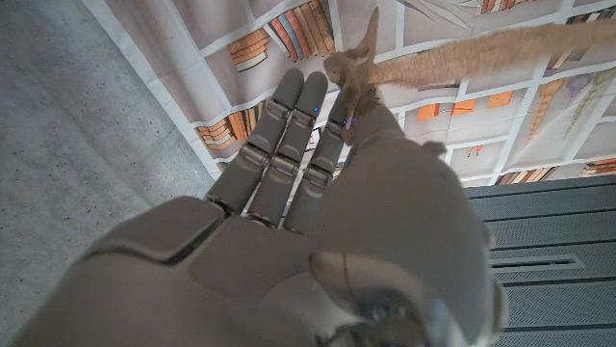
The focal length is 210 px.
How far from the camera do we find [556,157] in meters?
0.724

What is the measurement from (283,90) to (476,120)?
0.748 meters

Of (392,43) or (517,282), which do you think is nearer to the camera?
(392,43)

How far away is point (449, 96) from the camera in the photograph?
609 mm

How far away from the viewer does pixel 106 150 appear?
549mm

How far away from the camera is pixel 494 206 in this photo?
1567 mm

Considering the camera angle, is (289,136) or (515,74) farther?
(515,74)

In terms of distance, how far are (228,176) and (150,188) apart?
2.405 ft

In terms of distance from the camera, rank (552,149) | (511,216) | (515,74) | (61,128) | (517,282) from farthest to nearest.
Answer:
(511,216) → (517,282) → (552,149) → (515,74) → (61,128)

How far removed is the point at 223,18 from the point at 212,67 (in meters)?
0.120

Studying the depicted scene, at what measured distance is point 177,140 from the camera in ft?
2.618

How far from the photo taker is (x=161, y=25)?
20.25 inches

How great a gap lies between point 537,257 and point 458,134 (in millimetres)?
1207

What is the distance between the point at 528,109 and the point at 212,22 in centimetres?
89.1

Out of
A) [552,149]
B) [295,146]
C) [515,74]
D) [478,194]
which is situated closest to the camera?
[295,146]

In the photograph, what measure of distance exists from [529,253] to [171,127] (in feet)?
6.566

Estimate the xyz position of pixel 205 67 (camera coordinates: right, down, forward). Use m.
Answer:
(-0.289, -0.282, 0.579)

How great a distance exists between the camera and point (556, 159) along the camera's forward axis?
2.391 ft

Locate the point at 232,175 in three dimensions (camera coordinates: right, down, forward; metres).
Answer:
(-0.039, -0.002, 0.104)

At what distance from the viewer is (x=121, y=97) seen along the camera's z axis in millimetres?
601

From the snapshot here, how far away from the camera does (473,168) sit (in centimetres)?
77.1

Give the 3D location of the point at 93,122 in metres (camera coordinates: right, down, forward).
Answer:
(-0.535, -0.131, 0.525)
